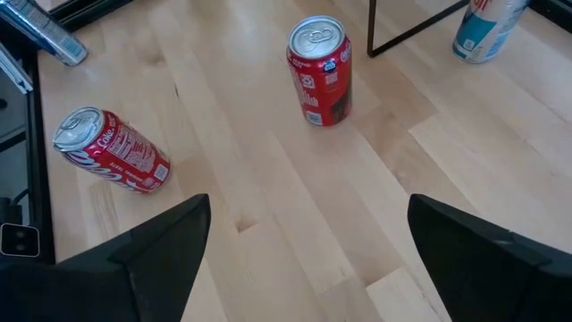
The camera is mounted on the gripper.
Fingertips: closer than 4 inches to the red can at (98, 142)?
No.

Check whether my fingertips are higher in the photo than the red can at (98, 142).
No.

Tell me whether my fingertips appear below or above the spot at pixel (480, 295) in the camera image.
Above.

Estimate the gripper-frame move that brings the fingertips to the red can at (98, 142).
Left: 7.6 inches / down: 1.1 inches / forward: 6.8 inches.

